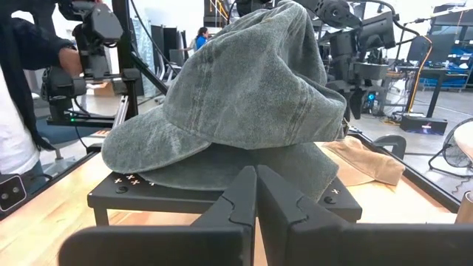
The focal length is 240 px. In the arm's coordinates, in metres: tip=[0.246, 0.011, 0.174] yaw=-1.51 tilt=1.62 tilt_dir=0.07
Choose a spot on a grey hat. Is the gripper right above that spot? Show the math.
Grey hat: at (236, 88)
Going straight down, the gripper lands: below the picture
Offset right in the picture: about -0.011 m
Offset up in the picture: about 0.066 m
Picture right, in the arm's axes = (cos(yaw), sin(yaw)) = (cos(-1.51), sin(-1.51)) = (0.061, -0.998)
Picture up, in the arm's axes = (-sin(yaw), cos(yaw)) = (0.998, 0.061)
Move = offset right * picture right + offset up * picture up = -0.011 * (0.061, -0.998) + 0.066 * (0.998, 0.061) = (0.065, 0.015) m
New position = tip + move = (0.246, 0.011) + (0.065, 0.015) = (0.311, 0.026) m
Length of the move = sqrt(0.065^2 + 0.015^2) = 0.067 m
Lined up (within 0.02 m)? 0.067 >= 0.02, so no
